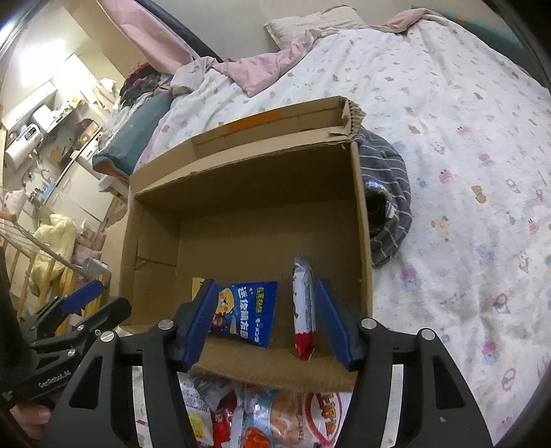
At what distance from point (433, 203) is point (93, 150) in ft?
10.20

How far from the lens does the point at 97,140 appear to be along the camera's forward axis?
1.96 metres

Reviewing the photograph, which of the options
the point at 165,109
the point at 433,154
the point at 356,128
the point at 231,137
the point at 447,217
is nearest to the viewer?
the point at 356,128

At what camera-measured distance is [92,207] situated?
1896 mm

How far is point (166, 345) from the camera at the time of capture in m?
0.07

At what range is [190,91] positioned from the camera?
2.042ft

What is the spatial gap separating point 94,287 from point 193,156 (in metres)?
0.30

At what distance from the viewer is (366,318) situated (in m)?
0.08

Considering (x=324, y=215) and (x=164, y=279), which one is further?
(x=164, y=279)

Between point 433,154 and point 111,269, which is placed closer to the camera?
point 433,154

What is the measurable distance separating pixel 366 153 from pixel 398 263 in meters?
0.13

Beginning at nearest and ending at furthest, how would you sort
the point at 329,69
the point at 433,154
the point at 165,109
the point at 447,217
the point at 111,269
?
the point at 447,217
the point at 433,154
the point at 329,69
the point at 165,109
the point at 111,269

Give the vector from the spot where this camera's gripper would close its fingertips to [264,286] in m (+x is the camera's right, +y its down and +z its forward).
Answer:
(-0.004, 0.026, 0.097)

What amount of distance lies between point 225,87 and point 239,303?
0.72 metres

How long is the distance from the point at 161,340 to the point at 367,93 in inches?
19.83

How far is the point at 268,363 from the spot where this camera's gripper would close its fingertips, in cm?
8.8

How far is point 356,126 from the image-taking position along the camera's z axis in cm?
14.5

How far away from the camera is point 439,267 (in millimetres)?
169

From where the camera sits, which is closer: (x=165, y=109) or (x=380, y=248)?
(x=380, y=248)

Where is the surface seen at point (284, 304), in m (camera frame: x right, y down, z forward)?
(0.020, 0.082, 0.225)

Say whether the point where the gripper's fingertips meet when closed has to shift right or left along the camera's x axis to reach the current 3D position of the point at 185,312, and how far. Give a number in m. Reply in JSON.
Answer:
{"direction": "left", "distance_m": 0.038}

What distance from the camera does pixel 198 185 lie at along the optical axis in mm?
224

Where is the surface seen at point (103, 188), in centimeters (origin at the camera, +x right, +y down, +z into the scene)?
(-76.9, -19.2, 76.8)

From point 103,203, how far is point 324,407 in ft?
9.46

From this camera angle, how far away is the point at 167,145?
483 mm

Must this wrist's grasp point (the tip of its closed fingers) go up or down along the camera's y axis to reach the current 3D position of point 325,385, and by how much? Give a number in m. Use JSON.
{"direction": "down", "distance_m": 0.069}

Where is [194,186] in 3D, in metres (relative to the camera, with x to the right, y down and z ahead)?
(-0.082, -0.048, 0.228)
